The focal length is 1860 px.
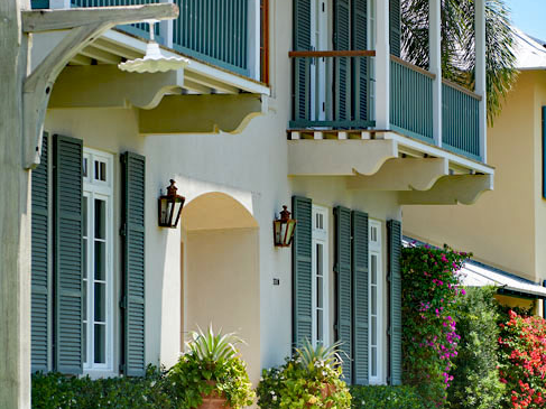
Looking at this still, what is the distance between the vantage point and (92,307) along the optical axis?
60.2ft

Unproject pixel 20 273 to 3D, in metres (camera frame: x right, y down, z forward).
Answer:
(-1.77, 0.49, 13.03)

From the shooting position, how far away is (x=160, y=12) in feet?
42.6

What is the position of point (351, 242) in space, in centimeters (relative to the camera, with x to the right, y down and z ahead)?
(105, 51, 2495)

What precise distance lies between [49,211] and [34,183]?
0.43m

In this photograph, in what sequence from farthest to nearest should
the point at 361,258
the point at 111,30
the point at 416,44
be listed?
1. the point at 416,44
2. the point at 361,258
3. the point at 111,30

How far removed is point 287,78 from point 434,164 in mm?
2508

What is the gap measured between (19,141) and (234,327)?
9306mm

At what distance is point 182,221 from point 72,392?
5.38 meters

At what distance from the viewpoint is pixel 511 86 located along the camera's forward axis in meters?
32.2

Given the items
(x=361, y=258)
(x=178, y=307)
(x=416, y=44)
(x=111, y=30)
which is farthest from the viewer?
(x=416, y=44)

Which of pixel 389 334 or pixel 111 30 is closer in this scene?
pixel 111 30

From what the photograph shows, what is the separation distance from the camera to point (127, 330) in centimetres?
1873

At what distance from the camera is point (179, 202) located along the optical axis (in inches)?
776

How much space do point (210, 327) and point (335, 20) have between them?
16.5 ft

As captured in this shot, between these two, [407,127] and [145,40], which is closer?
[145,40]

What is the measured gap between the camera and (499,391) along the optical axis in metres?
27.1

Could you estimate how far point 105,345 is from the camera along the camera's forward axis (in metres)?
18.5

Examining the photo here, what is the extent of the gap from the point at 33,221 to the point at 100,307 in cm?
173

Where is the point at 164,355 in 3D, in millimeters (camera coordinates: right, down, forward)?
(-1152, 1602, 19714)

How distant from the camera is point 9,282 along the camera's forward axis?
13.0 m

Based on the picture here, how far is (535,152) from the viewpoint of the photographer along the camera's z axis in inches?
1298

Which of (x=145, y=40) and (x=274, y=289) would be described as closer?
(x=145, y=40)
